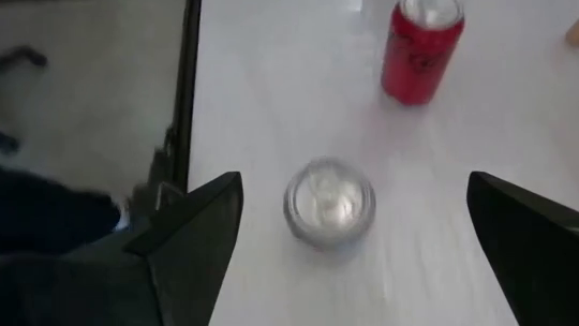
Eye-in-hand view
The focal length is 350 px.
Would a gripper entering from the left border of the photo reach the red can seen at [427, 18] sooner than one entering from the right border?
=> no
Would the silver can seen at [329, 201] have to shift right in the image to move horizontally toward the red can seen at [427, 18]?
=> yes
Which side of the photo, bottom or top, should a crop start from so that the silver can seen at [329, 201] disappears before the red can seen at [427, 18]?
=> bottom
